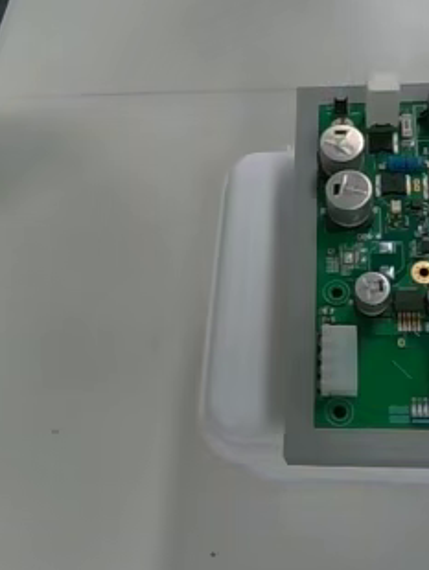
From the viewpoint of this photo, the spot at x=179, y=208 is 46.2 cm away.
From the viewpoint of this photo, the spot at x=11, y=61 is 54.9 cm away.
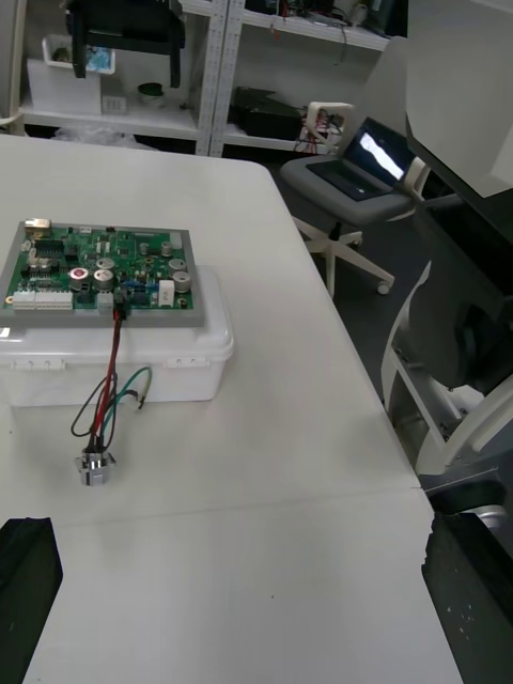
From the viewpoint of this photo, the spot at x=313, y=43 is 271.2 cm away.
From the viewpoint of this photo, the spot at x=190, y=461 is 46.2 cm away.
